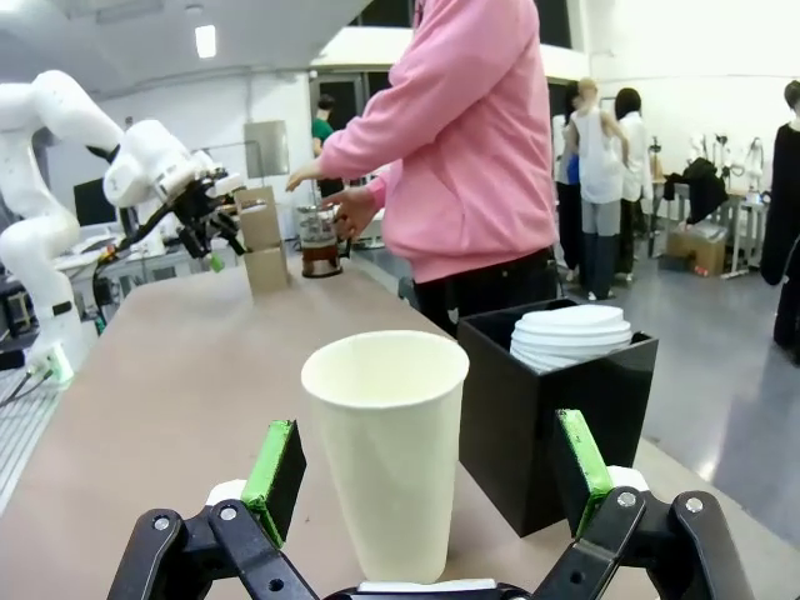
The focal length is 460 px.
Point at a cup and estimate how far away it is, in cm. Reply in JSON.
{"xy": [384, 388], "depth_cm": 28.2}
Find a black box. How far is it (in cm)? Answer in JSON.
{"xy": [513, 403], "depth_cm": 28.8}
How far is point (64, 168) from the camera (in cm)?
512.1
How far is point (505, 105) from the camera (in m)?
0.667
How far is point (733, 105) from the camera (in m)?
4.747
